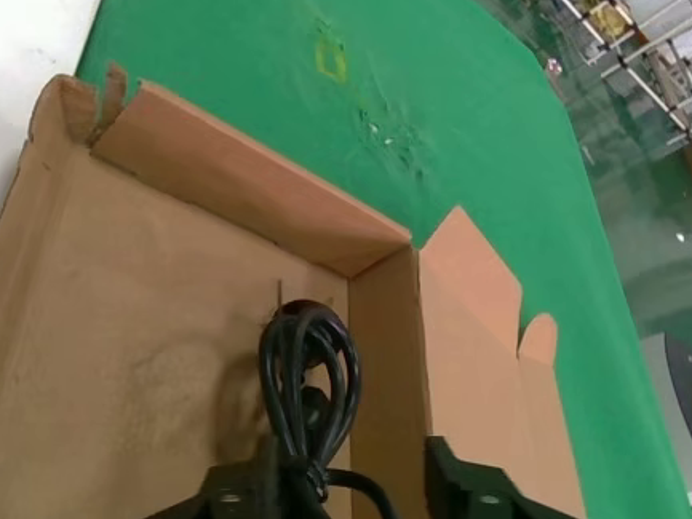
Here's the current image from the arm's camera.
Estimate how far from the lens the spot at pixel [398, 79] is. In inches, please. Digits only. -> 21.9
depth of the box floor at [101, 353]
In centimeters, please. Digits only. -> 25.7
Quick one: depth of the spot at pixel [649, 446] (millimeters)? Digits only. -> 571
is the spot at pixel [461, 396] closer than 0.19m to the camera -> Nope
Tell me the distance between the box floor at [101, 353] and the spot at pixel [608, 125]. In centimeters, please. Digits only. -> 445.2
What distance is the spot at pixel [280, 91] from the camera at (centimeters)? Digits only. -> 42.7
